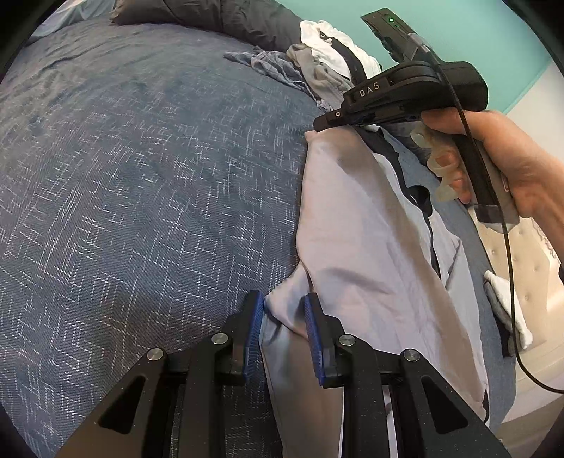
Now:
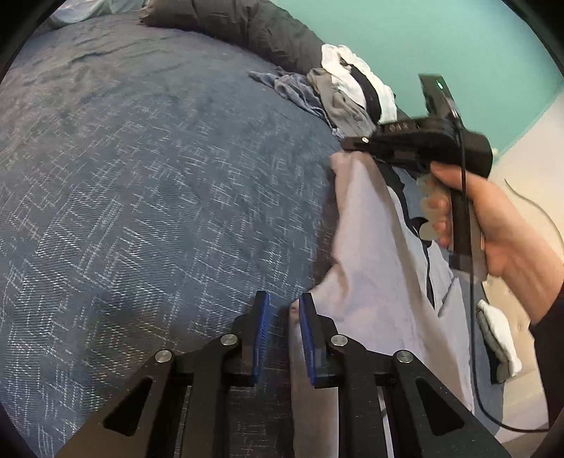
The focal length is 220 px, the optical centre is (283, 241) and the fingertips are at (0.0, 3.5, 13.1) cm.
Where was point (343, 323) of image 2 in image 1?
[338, 308]
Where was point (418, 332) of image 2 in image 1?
[427, 311]
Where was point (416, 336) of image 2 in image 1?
[424, 317]
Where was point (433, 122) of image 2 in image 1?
[407, 71]
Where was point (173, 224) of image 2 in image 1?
[131, 206]
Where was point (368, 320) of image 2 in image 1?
[366, 300]
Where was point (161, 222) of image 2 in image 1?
[118, 206]
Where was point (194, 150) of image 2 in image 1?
[158, 129]
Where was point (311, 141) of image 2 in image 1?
[292, 113]
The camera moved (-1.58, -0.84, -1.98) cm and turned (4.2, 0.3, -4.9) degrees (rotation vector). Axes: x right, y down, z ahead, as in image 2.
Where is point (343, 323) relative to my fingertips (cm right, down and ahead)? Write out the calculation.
In image 1: (338, 308)
Lens distortion: too large to triangulate
Depth ≈ 13.3 cm
Right of the camera ≈ 4.0 cm
Down from the camera ≈ 5.4 cm
From the fingertips = (right, down, depth) - fingertips = (4.0, 5.4, 13.3) - (0.0, 3.5, 13.1) = (4.0, 1.9, 0.2) cm
Would closing now pinch that exact spot? no
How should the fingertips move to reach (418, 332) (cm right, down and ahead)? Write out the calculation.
In image 1: (427, 311)
Lens distortion: too large to triangulate
Depth ≈ 18.9 cm
Right of the camera ≈ 14.6 cm
Down from the camera ≈ 9.8 cm
From the fingertips = (right, down, depth) - fingertips = (14.6, 9.8, 18.9) - (0.0, 3.5, 13.1) = (14.6, 6.3, 5.8) cm
Would closing now pinch that exact spot? no
